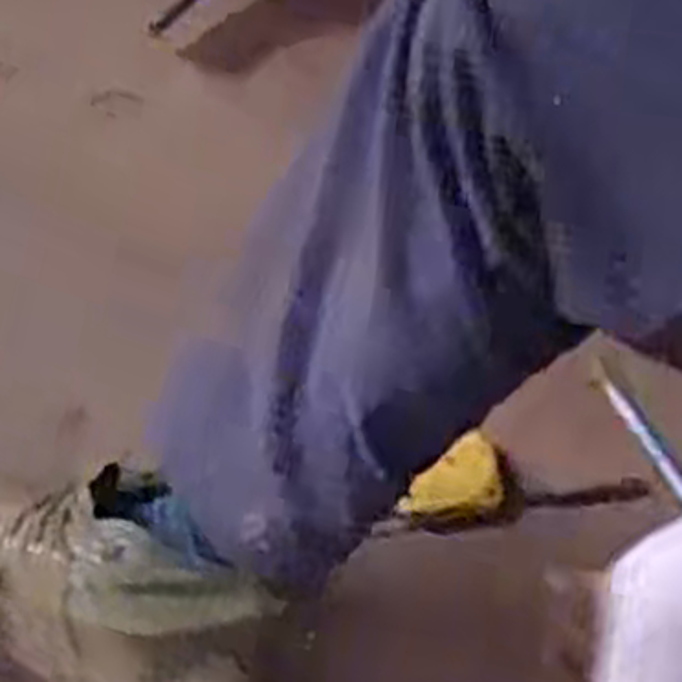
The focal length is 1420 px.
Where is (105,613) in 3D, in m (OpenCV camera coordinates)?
(-0.115, 0.132, 0.709)

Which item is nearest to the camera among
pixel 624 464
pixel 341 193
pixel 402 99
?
pixel 402 99

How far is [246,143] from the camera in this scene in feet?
3.578

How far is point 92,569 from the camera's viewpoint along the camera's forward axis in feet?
2.296

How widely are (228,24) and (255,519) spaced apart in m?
0.472

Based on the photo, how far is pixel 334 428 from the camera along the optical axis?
625 millimetres

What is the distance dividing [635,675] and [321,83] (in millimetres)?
733

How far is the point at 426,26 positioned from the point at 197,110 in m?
0.605

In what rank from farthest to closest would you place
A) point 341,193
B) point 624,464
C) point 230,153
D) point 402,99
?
point 230,153 > point 624,464 > point 341,193 > point 402,99

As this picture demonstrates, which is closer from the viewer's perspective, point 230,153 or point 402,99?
point 402,99

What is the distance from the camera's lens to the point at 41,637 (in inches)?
28.88

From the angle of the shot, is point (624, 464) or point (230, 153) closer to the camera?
point (624, 464)

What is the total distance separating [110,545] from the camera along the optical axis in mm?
699

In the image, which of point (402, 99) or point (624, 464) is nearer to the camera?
point (402, 99)

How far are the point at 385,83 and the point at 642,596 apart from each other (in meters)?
0.211

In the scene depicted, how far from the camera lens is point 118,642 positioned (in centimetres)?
72.0

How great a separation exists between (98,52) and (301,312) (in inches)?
20.51

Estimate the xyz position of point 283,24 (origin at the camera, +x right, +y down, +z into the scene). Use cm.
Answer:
(-4.3, -23.6, 104.5)

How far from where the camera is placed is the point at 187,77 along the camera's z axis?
1.059 meters

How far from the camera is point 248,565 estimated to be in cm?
68.5

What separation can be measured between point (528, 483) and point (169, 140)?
419 mm

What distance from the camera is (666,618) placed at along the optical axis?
1.311 feet

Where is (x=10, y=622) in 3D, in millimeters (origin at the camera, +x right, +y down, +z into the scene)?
(-169, 142, 741)
